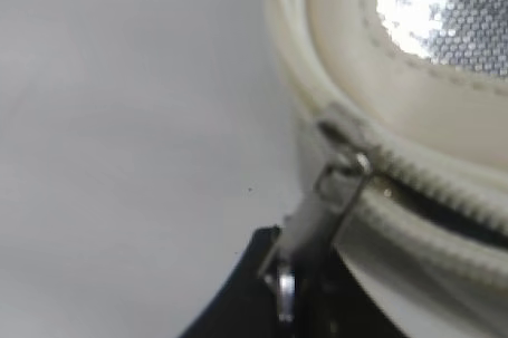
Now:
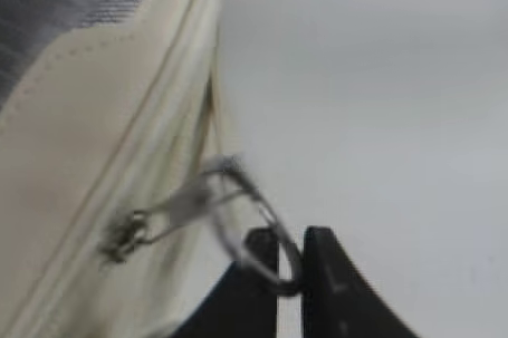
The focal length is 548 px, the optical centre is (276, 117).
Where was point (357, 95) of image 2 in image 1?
out of view
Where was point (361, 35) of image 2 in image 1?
out of view
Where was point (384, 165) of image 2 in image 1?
out of view
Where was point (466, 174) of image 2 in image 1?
out of view
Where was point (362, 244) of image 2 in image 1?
out of view
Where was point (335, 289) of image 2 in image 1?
on the gripper
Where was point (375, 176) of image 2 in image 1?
out of view
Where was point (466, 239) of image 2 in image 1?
out of view
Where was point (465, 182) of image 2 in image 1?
out of view
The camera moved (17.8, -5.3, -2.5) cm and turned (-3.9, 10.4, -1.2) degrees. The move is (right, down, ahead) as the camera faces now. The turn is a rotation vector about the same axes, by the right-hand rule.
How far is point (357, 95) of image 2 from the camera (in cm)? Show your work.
Match in image 1: out of view, so can't triangulate
Depth by eye ≈ 26.1 cm
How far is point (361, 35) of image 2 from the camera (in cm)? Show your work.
Match in image 1: out of view, so can't triangulate
Depth by eye ≈ 27.1 cm
